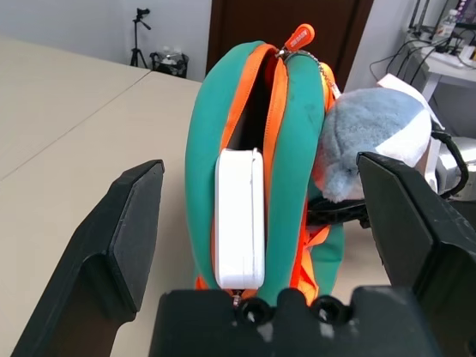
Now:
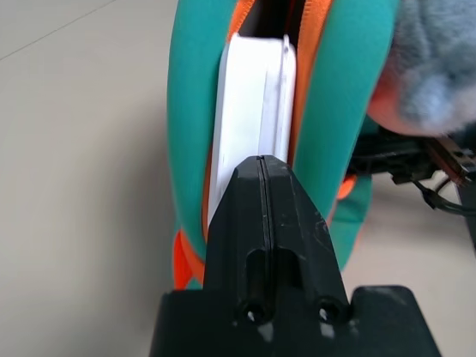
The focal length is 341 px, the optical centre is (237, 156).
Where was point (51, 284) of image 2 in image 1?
hidden
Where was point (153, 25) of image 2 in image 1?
[163, 105]
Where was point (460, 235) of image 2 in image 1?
hidden
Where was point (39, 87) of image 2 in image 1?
[76, 166]
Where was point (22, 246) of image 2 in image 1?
hidden
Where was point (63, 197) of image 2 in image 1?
hidden
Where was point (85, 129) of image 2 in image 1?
hidden
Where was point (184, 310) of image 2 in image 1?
on the gripper
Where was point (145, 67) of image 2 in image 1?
[158, 142]
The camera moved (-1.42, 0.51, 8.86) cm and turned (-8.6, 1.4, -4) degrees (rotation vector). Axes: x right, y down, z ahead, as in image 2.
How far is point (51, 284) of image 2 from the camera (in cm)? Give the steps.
Same point in image 1: hidden, so can't triangulate
Depth by eye ≈ 22.4 cm
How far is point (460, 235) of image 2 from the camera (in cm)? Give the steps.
Same point in image 1: hidden, so can't triangulate
Depth by eye ≈ 37.3 cm
